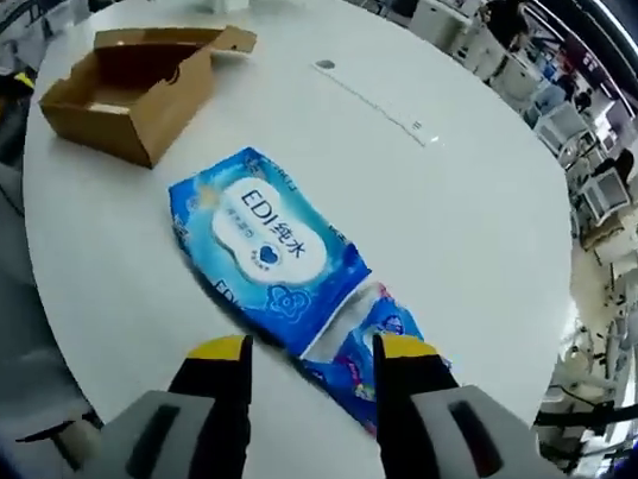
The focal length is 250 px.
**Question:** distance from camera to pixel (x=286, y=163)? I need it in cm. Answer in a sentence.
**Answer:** Seen from the camera, pixel (x=286, y=163) lies at a depth of 28.5 cm.

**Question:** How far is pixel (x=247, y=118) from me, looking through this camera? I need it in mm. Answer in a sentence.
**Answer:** In camera coordinates, pixel (x=247, y=118) has a depth of 303 mm.

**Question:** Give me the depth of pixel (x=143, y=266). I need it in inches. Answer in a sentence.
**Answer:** The distance between the lens and pixel (x=143, y=266) is 8.1 in.

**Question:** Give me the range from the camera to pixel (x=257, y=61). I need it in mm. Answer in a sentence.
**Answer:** Measured from the camera, pixel (x=257, y=61) is 364 mm away.

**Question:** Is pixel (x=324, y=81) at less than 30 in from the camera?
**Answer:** Yes.

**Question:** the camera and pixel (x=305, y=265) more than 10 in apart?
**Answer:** No.

